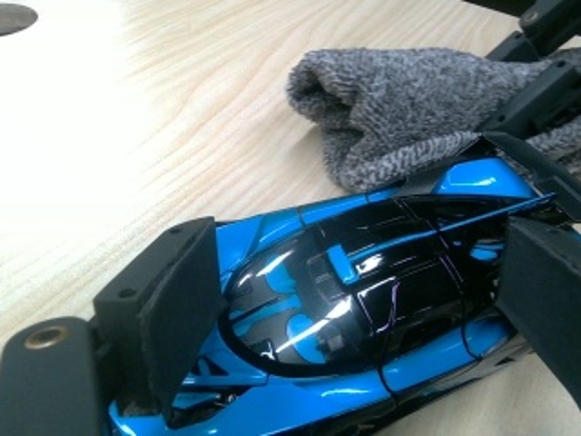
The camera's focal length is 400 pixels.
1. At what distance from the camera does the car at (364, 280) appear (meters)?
0.096
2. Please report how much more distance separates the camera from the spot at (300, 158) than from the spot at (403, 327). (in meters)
0.084
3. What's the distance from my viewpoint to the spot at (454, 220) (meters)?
0.101
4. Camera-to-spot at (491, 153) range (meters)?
0.133
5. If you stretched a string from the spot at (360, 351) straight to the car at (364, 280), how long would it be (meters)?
0.017
